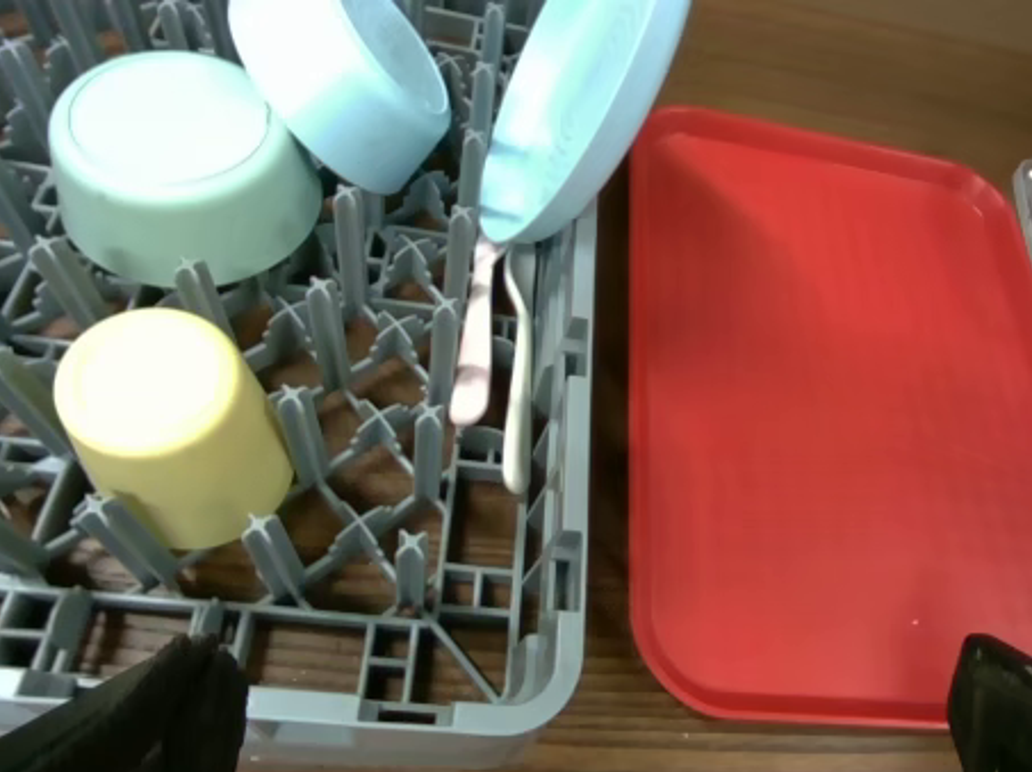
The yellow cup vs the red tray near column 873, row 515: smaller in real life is the yellow cup.
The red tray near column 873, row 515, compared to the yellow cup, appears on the right side in the image.
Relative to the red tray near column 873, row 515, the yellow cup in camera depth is closer.
